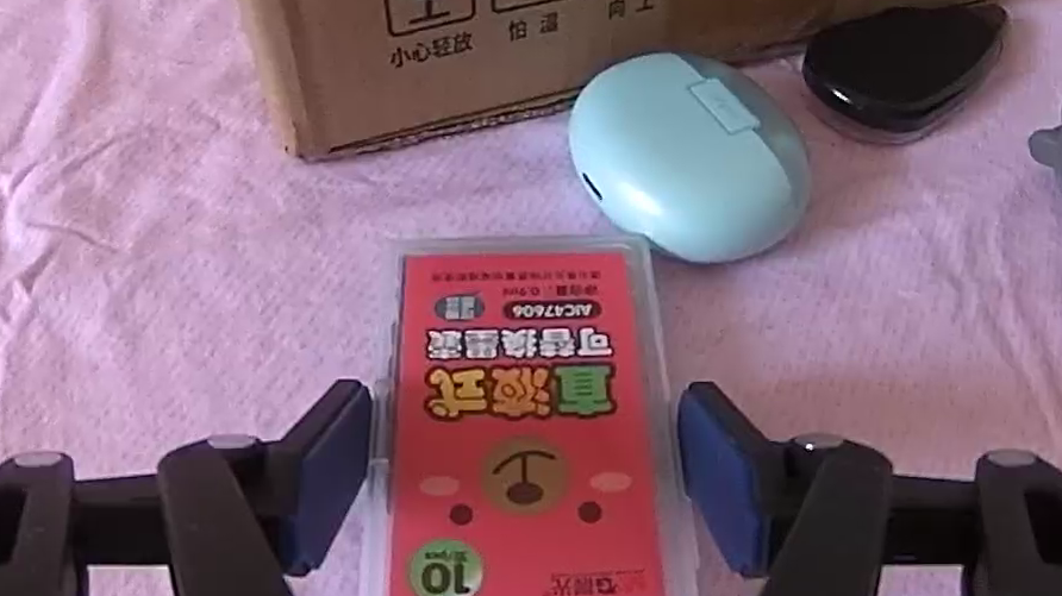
Of the pale blue oval case @ x=687, y=151 and the black teardrop-shaped case @ x=885, y=76, which lies nearer to the camera? -> The pale blue oval case.
For my lab report, what is the width of the pale blue oval case @ x=687, y=151? -> 2.2 in.
Depth of the pink cloth from the viewer? -> 7.9 in.
The black teardrop-shaped case @ x=885, y=76 is how far from the pale blue oval case @ x=687, y=151? -> 2.9 in.
